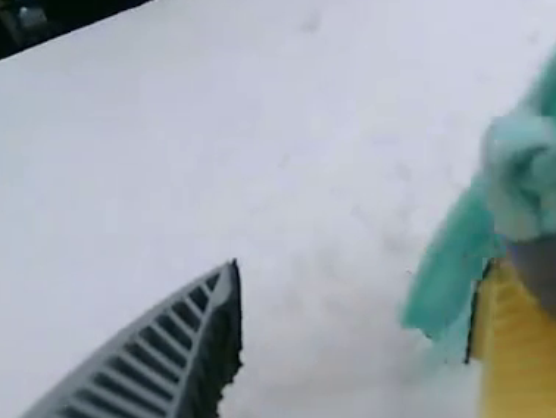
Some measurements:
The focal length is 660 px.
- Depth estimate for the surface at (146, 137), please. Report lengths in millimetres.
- 412 millimetres
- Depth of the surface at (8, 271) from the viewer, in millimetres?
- 367 millimetres
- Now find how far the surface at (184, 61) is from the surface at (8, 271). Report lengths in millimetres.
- 182 millimetres
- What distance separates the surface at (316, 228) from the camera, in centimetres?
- 33.4 centimetres
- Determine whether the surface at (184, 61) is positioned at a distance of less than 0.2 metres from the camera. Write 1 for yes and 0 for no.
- 0
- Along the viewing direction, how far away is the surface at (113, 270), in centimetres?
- 35.0 centimetres
